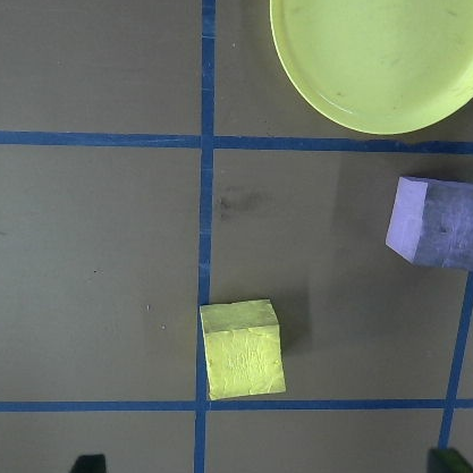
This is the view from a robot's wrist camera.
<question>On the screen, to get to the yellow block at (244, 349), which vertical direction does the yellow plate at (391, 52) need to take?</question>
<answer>down</answer>
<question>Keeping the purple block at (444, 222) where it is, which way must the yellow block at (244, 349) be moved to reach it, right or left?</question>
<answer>right</answer>
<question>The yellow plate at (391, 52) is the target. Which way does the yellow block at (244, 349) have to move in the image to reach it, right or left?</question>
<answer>right</answer>
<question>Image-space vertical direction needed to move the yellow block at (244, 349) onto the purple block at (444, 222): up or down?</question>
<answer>up</answer>
